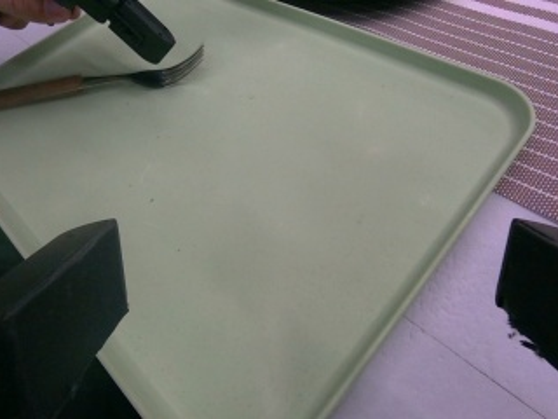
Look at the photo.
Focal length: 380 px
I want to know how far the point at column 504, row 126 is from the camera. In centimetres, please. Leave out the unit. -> 22.8
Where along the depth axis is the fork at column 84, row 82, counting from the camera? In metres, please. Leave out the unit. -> 0.310
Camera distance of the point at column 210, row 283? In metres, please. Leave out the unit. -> 0.201
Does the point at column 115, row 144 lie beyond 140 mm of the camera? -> Yes.
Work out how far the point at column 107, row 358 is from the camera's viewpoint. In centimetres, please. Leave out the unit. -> 17.9
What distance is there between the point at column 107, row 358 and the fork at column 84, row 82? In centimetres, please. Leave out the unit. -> 23.3
